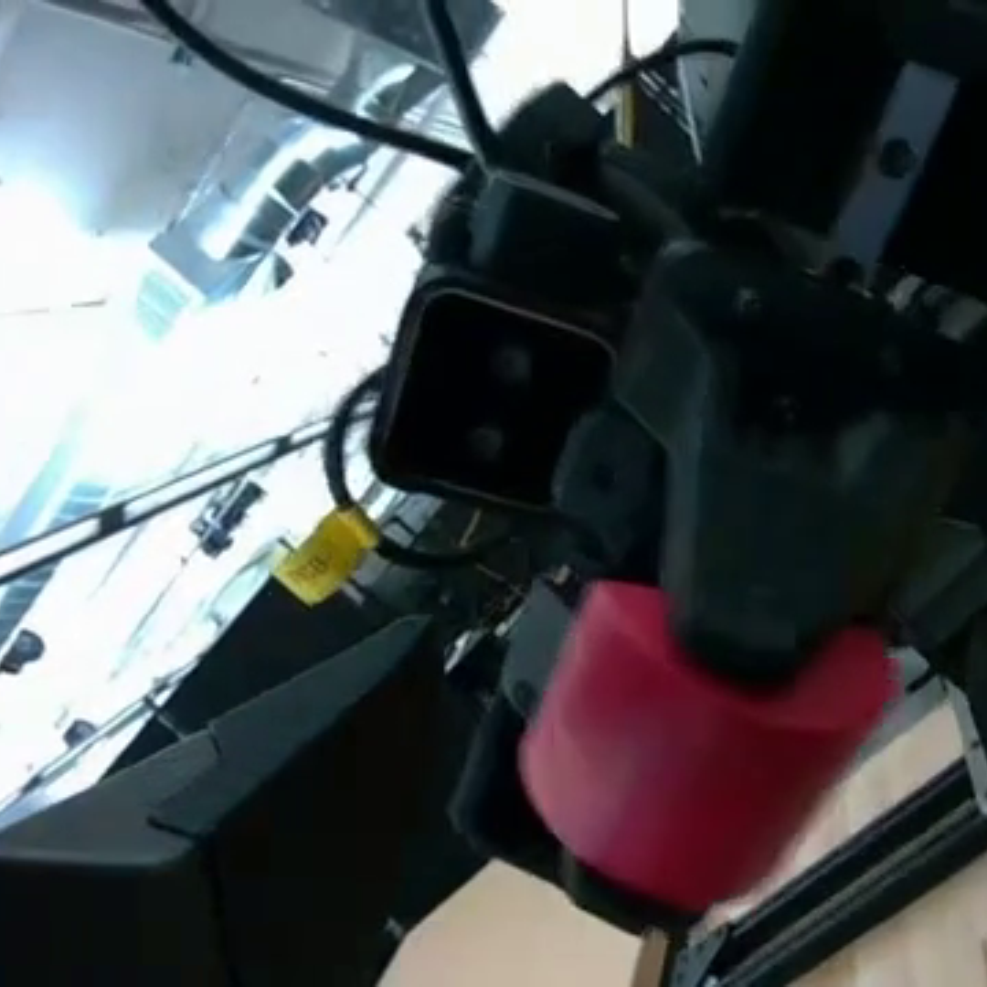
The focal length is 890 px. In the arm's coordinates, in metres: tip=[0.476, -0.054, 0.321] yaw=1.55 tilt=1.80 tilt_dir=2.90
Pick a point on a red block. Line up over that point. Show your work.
Red block: pixel (700, 727)
Where the gripper would land: (709, 655)
Error right in the picture: about -0.006 m
Error up in the picture: about -0.002 m
Picture right, in the arm's axes = (cos(yaw), sin(yaw)) = (cos(1.55), sin(1.55)) = (0.021, 1.000)
Picture up, in the arm's axes = (-sin(yaw), cos(yaw)) = (-1.000, 0.021)
Move = error right * picture right + error up * picture up = -0.006 * (0.021, 1.000) + (-0.002) * (-1.000, 0.021) = (0.002, -0.006) m
Target = tip + move = (0.476, -0.054) + (0.002, -0.006) = (0.478, -0.060) m
Distance to move = sqrt(0.002^2 + (-0.006)^2) = 0.006 m
Lined up to begin with (within 0.02 m)? 0.006 < 0.02, so yes
